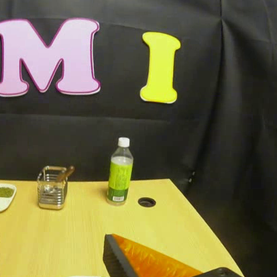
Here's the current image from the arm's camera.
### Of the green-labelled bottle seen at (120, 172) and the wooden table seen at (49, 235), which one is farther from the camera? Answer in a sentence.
When the wooden table seen at (49, 235) and the green-labelled bottle seen at (120, 172) are compared by camera distance, the farther is the green-labelled bottle.

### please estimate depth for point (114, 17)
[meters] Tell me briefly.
Along the camera's viewing axis, point (114, 17) is 0.703 meters out.

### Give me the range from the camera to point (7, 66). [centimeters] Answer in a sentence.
From the viewpoint of this photo, point (7, 66) is 61.1 centimeters away.

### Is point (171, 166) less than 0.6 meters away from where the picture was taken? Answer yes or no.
no

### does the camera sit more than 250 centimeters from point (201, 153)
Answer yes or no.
no

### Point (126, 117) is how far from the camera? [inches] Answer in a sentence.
Seen from the camera, point (126, 117) lies at a depth of 32.5 inches.

